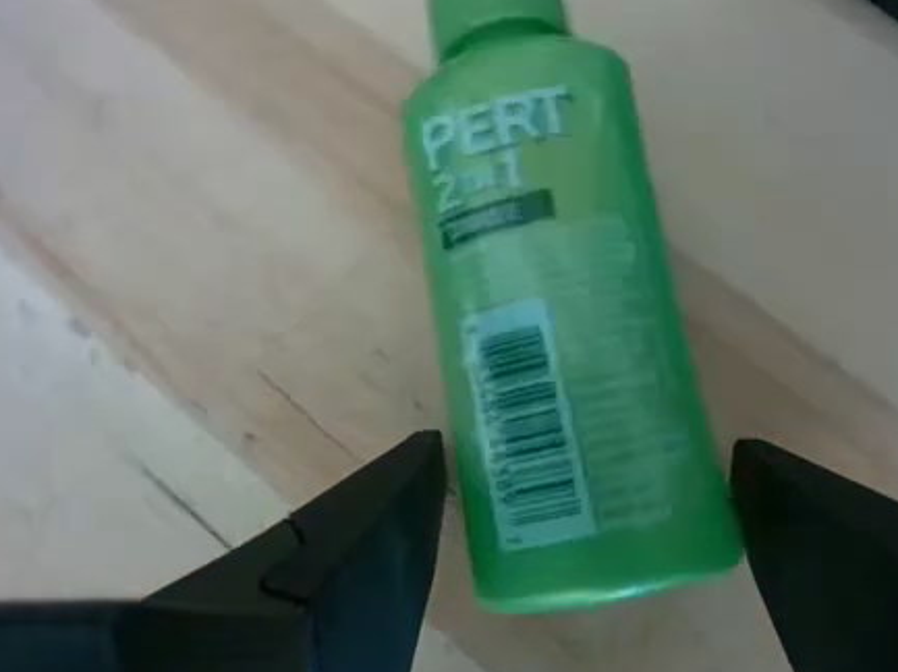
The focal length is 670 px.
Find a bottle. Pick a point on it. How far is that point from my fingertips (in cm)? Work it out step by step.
Where the fingertips would meet: pixel (590, 464), depth ≈ 11.0 cm
Bottle: pixel (598, 513), depth ≈ 8.2 cm
Ahead = object depth − fingertip depth = 8.2 − 11.0 = -2.8 cm
Right of the fingertips ≈ -0.2 cm
Down from the fingertips ≈ 0.1 cm
Straight-line distance = √(ahead² + right² + down²) = √((-2.8)² + (-0.2)² + 0.1²) = 2.8 cm
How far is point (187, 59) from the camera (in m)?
0.120
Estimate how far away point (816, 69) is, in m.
0.125
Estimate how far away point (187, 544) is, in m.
0.105
